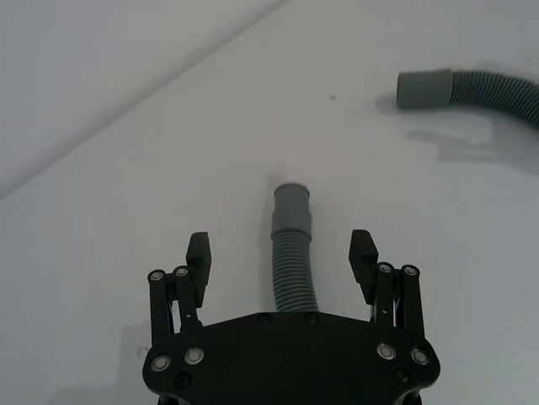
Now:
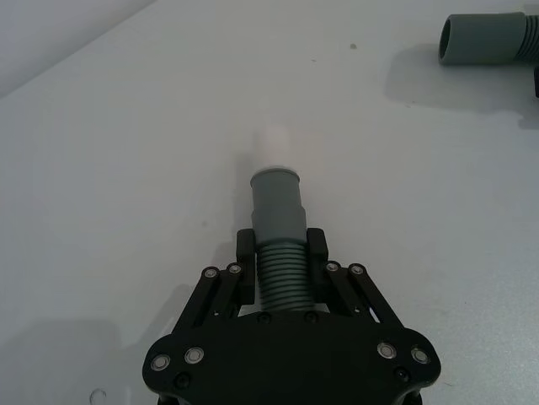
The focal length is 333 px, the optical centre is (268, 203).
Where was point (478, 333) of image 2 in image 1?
hidden
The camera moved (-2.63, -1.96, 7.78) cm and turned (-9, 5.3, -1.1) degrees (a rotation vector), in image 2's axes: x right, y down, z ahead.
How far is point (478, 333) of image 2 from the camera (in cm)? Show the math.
Match in image 1: hidden, so can't triangulate
Estimated depth ≈ 15.3 cm
